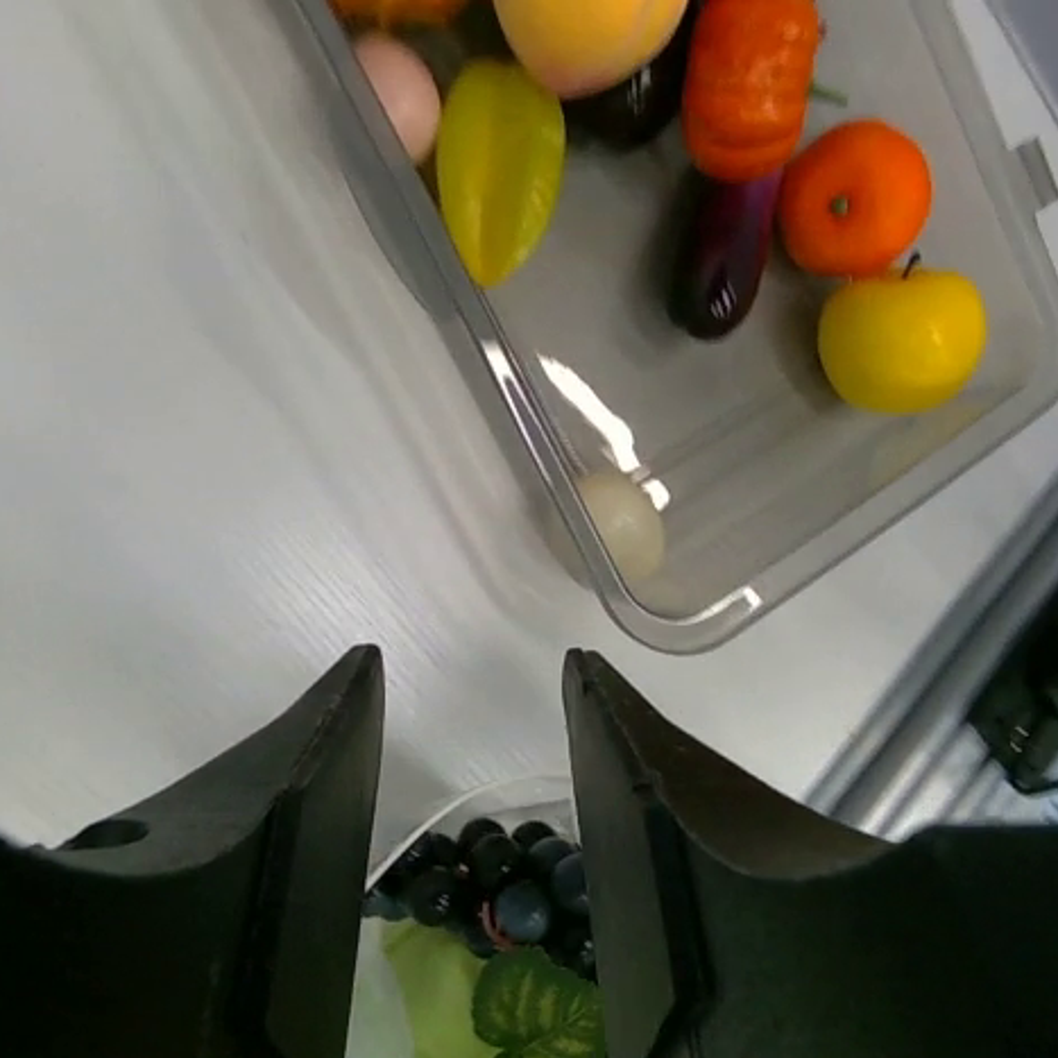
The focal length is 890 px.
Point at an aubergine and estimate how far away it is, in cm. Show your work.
Pixel: (721, 259)
Endpoints: (679, 240), (767, 261)
Apparent size = √((767 - 679)² + (261 - 240)²) = 90 px
True size ≈ 4.5 cm
Distance from the camera = focal length × true size / apparent size = 890 × 4.5 / 90 = 44.5 cm
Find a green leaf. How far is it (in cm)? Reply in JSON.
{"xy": [535, 1009], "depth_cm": 26.7}
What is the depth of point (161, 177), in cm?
37.8
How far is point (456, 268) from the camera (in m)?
0.331
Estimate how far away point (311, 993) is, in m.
0.086
